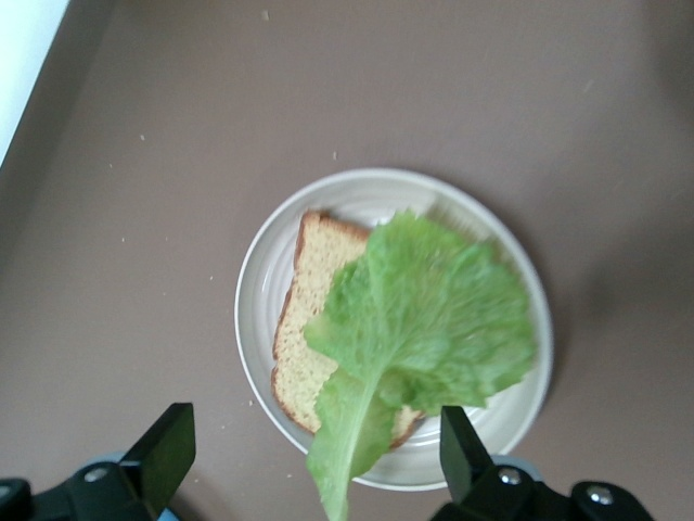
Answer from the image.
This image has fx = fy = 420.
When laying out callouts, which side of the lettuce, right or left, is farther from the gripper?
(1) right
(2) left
1
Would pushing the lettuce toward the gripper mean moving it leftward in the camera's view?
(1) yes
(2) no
1
